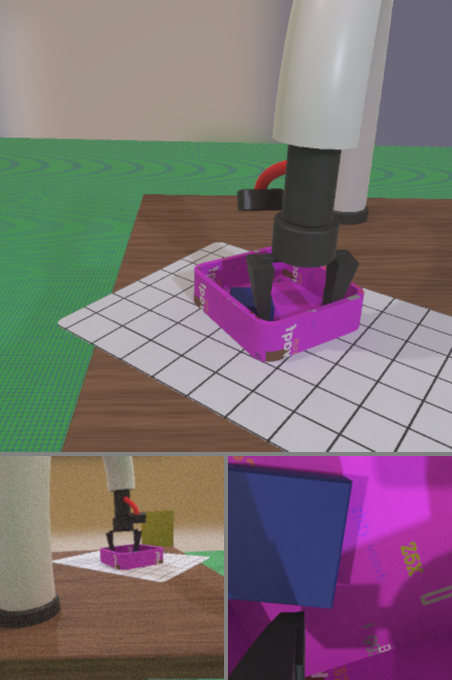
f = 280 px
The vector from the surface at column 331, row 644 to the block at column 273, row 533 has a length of 6.7 cm.
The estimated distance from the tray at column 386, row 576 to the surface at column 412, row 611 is 2.2 cm.
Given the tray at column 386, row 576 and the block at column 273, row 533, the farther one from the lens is the tray.
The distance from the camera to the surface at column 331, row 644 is 13.2 cm.
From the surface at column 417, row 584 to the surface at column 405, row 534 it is 2.3 cm.
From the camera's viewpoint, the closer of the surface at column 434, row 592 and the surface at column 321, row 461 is the surface at column 321, row 461.
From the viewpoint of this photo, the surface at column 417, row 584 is 12.5 cm away.
